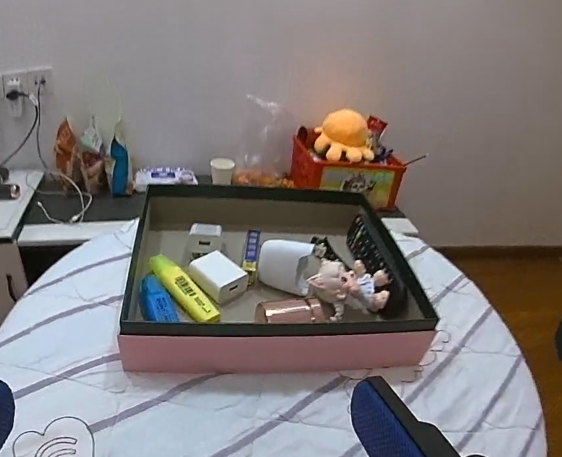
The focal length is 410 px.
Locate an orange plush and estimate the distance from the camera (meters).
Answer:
(343, 130), 1.218 meters

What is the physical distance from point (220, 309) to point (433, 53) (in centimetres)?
134.3

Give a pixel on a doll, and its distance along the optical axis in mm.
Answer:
(344, 287), 398 mm

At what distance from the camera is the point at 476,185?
1717 mm

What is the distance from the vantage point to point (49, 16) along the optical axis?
955mm

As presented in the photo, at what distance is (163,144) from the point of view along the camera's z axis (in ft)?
4.17

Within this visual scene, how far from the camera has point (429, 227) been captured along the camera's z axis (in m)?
1.77

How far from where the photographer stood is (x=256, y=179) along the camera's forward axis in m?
1.29

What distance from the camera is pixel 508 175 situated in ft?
5.69

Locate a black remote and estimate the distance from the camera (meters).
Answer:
(370,240), 0.479 meters

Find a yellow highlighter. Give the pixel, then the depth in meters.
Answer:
(185,288), 0.393 meters

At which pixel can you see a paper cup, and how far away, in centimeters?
(221, 171), 125.2 centimeters

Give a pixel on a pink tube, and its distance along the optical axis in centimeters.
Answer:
(287, 311), 34.6 centimeters

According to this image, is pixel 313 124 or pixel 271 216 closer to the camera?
pixel 271 216

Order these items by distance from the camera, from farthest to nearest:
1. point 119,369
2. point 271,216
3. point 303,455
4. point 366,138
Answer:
point 366,138 → point 271,216 → point 119,369 → point 303,455

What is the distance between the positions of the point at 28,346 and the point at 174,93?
3.405ft

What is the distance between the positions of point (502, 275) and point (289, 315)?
1.96 metres

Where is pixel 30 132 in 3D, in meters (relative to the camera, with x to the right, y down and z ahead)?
(-0.783, -0.331, 1.107)

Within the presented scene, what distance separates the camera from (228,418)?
0.30 m

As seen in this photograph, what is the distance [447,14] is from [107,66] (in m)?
1.20

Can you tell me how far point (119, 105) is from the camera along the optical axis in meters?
1.17

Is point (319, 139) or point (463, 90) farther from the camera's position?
point (463, 90)

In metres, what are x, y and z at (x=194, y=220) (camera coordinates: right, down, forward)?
(-0.110, -0.010, 0.511)
